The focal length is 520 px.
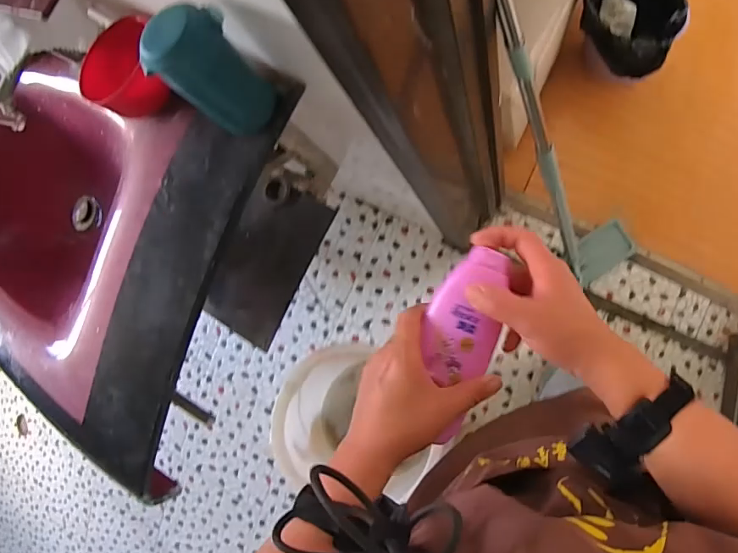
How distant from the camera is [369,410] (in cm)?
38.9

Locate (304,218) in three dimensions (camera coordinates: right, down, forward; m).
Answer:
(-0.119, -0.103, 0.933)

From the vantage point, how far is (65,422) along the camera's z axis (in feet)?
1.873

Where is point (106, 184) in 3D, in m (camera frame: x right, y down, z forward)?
(-0.406, -0.135, 0.710)

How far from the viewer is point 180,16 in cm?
36.6

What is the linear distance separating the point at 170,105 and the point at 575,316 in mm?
491

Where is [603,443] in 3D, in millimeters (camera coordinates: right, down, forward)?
(178, 132, 361)

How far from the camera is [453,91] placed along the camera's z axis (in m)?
0.571

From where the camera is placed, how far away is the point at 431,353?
0.409 metres

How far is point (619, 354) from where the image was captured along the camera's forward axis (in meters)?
0.345

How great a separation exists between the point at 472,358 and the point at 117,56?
1.669 ft

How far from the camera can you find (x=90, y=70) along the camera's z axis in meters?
0.518

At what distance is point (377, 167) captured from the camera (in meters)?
1.264

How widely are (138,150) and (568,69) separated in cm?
109.3

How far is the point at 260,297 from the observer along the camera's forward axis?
3.148ft

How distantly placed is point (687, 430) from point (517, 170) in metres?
0.941
